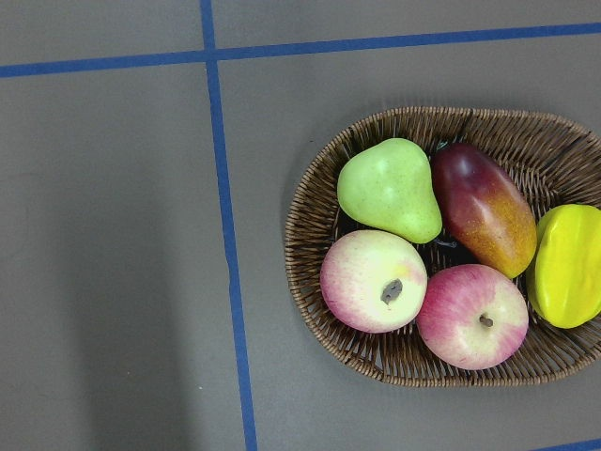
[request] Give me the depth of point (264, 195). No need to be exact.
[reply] ~39 centimetres
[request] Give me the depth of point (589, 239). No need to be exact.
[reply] ~35 centimetres
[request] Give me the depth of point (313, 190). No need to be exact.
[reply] ~36 centimetres
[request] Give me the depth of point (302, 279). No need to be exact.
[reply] ~36 centimetres
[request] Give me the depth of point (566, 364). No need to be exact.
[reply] ~37 centimetres
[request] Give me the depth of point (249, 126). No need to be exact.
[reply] ~39 centimetres
